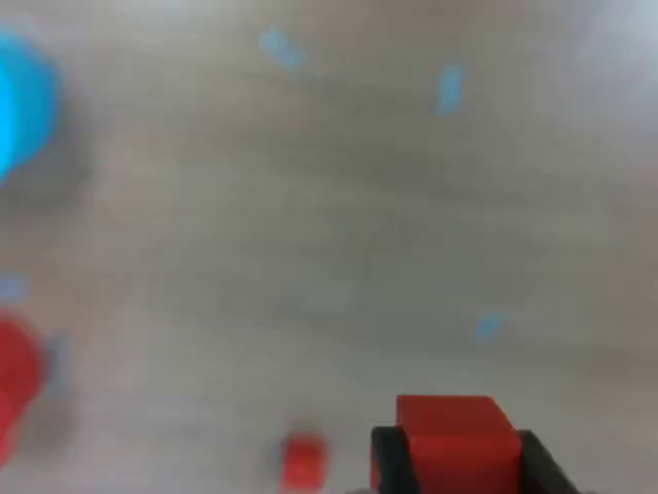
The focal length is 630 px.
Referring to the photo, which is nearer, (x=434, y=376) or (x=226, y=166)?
(x=226, y=166)

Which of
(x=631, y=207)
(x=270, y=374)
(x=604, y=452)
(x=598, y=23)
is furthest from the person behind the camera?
(x=604, y=452)

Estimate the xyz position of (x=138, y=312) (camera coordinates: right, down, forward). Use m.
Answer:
(-0.115, 0.038, 0.384)

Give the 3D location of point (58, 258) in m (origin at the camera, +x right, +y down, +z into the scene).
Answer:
(-0.158, 0.006, 0.370)

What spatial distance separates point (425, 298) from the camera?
0.385 meters

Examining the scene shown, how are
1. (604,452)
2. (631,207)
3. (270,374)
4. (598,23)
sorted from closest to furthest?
(598,23), (631,207), (270,374), (604,452)

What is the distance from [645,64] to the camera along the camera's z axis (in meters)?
0.342

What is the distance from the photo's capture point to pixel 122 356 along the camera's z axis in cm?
39.4

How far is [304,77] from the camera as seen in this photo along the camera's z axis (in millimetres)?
339

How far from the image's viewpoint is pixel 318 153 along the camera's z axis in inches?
13.90

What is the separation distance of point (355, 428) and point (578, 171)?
0.698 ft

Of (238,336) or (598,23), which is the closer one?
(598,23)

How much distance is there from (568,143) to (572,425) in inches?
7.47

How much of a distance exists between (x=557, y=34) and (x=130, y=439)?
355 mm

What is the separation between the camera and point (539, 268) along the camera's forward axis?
1.249ft

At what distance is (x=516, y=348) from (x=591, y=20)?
19.5 cm

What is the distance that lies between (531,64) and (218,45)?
0.547 feet

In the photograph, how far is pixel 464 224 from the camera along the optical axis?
14.57 inches

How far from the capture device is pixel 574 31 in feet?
1.099

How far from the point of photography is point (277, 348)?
0.395 m

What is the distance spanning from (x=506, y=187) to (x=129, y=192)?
0.215 m

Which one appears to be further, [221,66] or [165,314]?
[165,314]

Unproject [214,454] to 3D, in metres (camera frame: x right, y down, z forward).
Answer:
(-0.076, 0.137, 0.422)
